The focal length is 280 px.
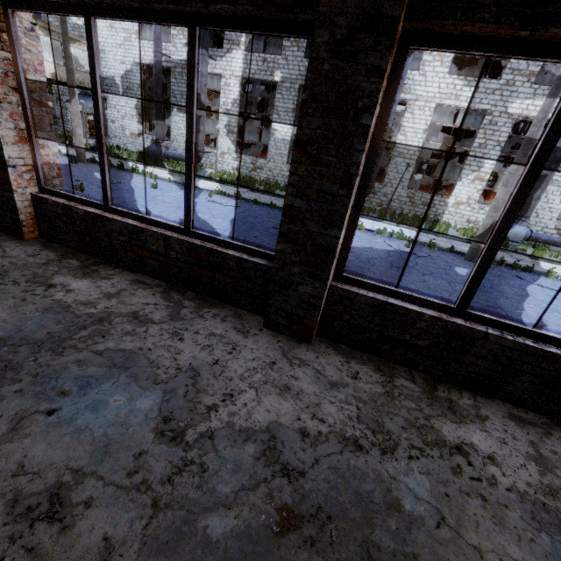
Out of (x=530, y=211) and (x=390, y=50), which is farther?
(x=530, y=211)

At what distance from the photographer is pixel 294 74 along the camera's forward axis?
63.4ft

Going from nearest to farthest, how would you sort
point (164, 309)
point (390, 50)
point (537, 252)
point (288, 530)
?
point (288, 530) → point (390, 50) → point (164, 309) → point (537, 252)

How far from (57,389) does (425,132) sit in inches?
865

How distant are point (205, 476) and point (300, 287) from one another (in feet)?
5.86

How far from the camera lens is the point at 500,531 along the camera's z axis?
179cm

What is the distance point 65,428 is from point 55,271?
8.24 ft

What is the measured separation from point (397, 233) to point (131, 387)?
44.0ft

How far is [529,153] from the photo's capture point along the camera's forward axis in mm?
10211

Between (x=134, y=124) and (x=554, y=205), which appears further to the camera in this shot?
(x=134, y=124)

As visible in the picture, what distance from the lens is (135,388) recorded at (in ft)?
7.45

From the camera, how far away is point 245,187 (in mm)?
19359

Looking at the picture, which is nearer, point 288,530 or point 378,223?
point 288,530

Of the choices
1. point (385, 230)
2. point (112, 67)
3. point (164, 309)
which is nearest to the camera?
point (164, 309)

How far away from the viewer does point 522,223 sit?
17062 mm

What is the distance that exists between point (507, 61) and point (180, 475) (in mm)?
23604

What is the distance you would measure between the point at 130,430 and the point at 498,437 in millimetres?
3015

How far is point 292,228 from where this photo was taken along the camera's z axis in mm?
2736

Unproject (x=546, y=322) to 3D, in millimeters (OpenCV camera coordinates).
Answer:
(7384, 1156, 7785)

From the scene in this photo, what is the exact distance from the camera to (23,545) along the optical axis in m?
1.38

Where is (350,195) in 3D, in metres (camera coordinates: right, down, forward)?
(0.61, -0.75, 2.45)

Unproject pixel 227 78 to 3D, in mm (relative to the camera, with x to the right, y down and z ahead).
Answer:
(-3944, -15025, 20859)

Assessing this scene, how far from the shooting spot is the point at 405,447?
221cm
